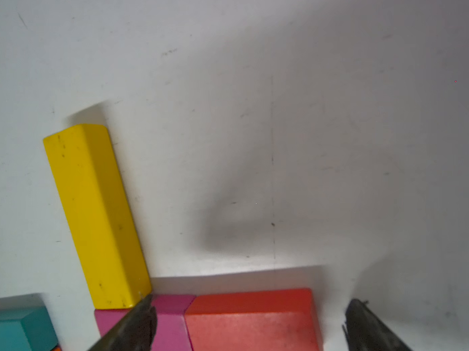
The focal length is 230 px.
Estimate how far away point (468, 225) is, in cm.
8.6
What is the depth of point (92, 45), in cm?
11.4
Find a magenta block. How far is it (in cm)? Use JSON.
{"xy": [172, 349], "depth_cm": 11.6}
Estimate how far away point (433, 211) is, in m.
0.09
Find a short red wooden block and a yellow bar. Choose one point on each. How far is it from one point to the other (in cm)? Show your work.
Short red wooden block: at (253, 331), depth ≈ 10.1 cm
Yellow bar: at (78, 148), depth ≈ 10.9 cm
Difference across the image ≈ 11.4 cm
Depth difference = 10.9 - 10.1 = 0.8 cm
Straight-line distance = √(difference across the image² + depth difference²) = √(11.4² + 0.8²) = 11.4 cm
